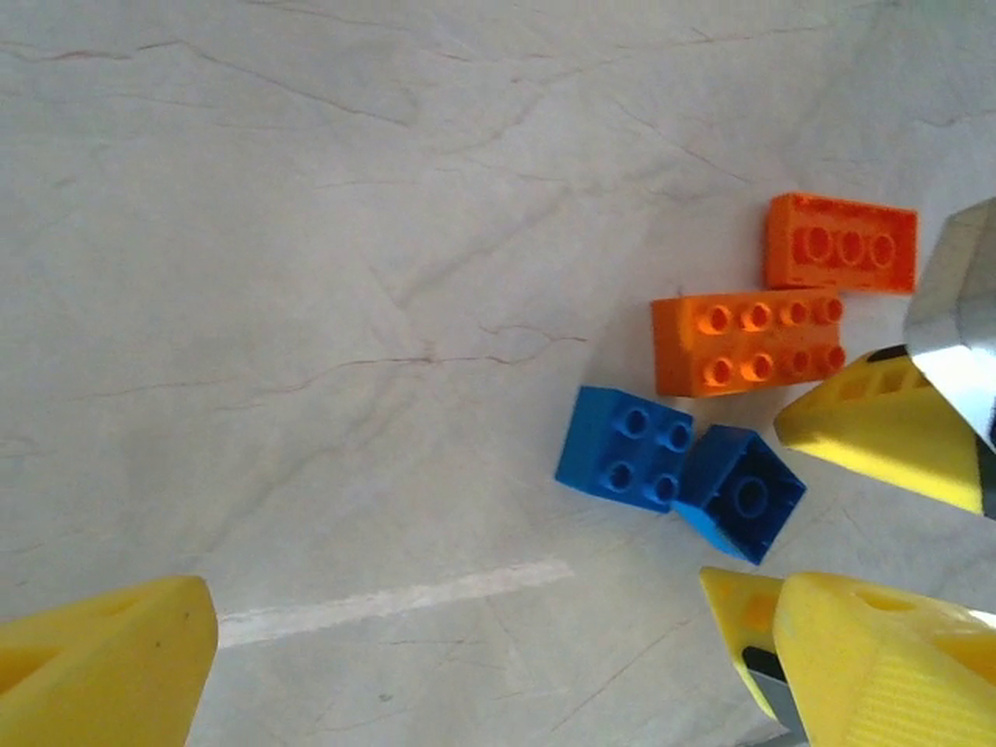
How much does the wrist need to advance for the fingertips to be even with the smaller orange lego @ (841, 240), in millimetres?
roughly 147 mm
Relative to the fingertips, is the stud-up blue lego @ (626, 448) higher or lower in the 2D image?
higher
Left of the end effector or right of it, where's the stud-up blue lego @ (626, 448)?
right
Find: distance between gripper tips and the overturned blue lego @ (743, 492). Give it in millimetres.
roughly 135 mm
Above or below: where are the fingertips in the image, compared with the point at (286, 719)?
above
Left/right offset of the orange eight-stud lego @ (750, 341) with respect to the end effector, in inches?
3.3 in to the right
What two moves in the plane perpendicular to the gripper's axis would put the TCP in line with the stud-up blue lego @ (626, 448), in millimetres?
40 mm to the right / 26 mm down
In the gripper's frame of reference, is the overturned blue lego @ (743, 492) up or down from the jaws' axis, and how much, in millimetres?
50 mm down
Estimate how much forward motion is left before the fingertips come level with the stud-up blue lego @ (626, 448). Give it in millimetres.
roughly 84 mm
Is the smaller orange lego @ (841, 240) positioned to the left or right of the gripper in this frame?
right
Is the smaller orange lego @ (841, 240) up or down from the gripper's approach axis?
up
